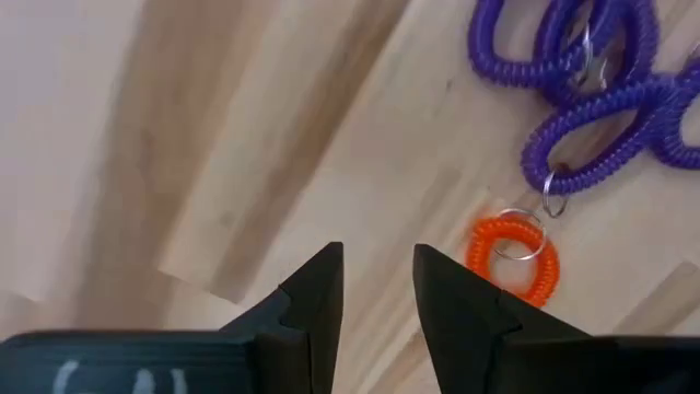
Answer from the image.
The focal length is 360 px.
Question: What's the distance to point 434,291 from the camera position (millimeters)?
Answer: 87 mm.

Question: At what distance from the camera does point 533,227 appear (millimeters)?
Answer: 163 mm.

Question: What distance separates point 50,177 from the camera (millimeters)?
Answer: 151 mm.

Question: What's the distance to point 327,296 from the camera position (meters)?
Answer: 0.071 m.

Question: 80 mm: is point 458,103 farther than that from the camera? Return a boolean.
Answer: True

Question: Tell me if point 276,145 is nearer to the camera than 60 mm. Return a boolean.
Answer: False

